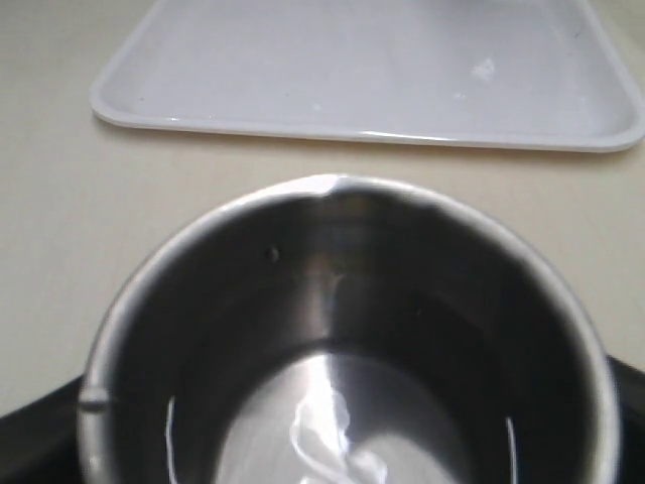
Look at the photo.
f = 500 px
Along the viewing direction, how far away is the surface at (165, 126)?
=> Roughly 9.1 inches.
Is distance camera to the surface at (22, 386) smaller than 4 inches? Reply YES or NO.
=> NO
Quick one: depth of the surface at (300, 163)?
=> I'd say 8.9 inches.
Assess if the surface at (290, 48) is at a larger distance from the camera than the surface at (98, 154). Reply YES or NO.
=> YES
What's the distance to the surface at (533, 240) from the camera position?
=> Around 7.8 inches.
